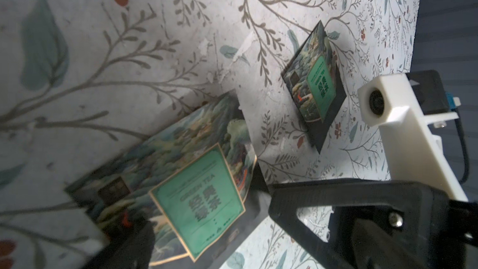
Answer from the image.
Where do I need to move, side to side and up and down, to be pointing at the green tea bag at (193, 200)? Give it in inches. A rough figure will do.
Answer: left: 1; up: 0
